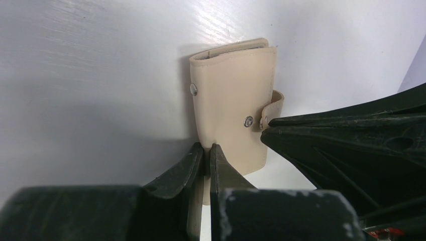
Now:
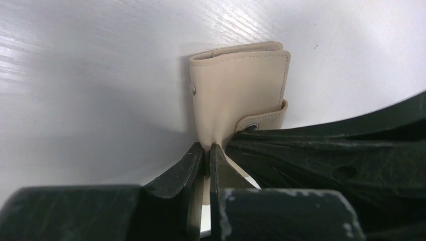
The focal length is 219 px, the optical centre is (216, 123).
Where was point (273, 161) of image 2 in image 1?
moved
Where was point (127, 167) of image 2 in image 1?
hidden
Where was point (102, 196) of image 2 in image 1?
on the gripper
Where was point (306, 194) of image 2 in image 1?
on the gripper
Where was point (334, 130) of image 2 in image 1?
moved
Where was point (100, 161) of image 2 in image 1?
hidden
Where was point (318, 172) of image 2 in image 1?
on the gripper
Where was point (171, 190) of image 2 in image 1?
on the gripper
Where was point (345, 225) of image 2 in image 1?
on the gripper
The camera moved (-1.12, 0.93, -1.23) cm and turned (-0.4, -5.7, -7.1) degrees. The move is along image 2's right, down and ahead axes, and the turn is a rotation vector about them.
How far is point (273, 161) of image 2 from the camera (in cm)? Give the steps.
In image 1: it moved, so can't triangulate
Estimated depth ≈ 12.0 cm
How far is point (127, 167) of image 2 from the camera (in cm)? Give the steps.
In image 1: hidden, so can't triangulate
Estimated depth ≈ 13.3 cm
